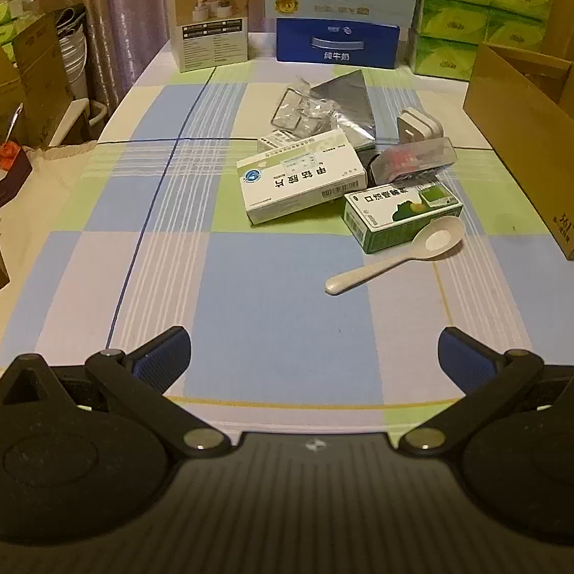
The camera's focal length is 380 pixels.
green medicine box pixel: (402, 214)
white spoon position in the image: (438, 238)
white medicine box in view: Yep
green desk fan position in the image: Not found
